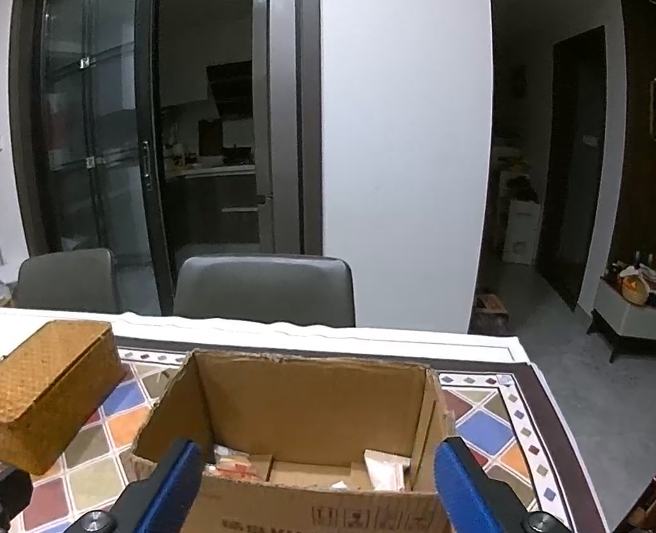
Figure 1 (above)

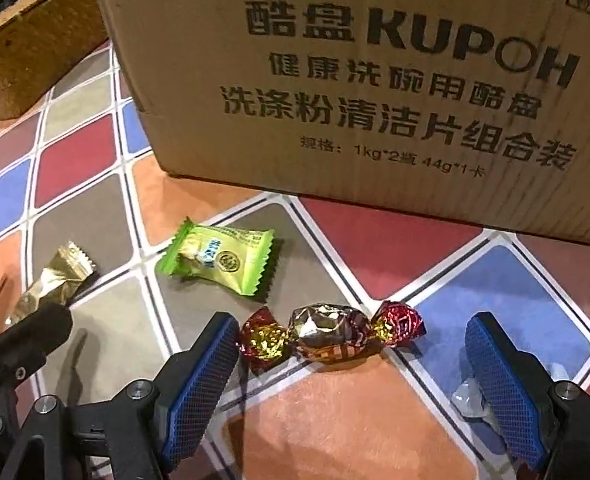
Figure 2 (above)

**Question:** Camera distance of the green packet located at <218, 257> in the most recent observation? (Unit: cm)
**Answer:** About 13.7cm.

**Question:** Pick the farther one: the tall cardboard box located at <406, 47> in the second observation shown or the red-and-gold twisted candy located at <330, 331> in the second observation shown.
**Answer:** The red-and-gold twisted candy.

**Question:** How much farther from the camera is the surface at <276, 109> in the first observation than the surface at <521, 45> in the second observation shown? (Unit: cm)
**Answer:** 140.8cm.

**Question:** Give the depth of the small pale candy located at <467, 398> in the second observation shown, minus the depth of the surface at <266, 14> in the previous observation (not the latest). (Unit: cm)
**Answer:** -130.6cm.

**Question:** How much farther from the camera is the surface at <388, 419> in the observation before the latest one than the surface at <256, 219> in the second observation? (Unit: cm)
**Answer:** 19.7cm.

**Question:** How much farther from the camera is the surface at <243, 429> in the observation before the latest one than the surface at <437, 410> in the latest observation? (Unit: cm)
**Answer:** 27.3cm.

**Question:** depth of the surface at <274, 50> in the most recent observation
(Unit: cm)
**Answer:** About 10.4cm.

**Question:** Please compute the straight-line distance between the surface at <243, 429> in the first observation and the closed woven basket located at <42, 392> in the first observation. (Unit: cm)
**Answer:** About 26.6cm.

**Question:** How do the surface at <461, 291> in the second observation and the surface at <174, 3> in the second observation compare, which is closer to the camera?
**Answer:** The surface at <174, 3> in the second observation.

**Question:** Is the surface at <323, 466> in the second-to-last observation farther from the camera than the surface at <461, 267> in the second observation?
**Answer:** Yes.

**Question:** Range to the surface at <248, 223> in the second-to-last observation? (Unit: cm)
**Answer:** About 350.3cm.

